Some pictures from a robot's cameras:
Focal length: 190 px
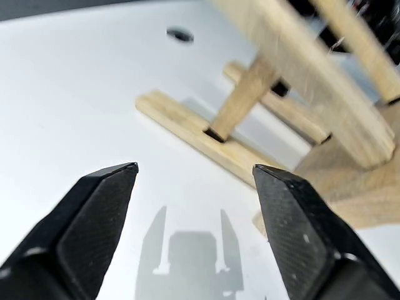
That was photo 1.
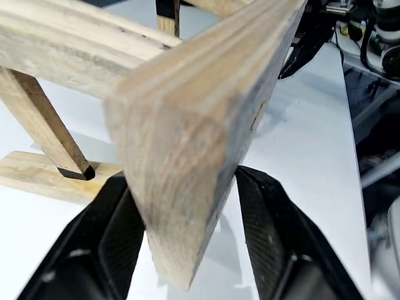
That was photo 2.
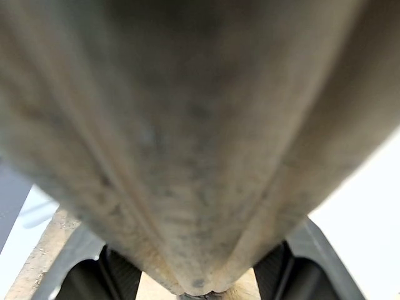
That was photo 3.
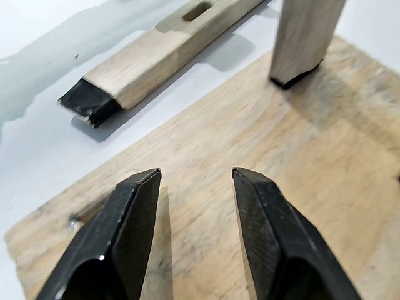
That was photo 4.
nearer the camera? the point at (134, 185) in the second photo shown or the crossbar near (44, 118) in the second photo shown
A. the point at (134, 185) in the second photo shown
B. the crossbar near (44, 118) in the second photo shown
A

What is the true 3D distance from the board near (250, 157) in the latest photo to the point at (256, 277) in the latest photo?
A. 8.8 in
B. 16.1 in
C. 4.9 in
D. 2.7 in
D

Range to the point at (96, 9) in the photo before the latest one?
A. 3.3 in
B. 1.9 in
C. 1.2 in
C

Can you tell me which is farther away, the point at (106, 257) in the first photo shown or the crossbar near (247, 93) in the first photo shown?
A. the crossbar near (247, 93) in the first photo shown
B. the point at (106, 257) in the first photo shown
A

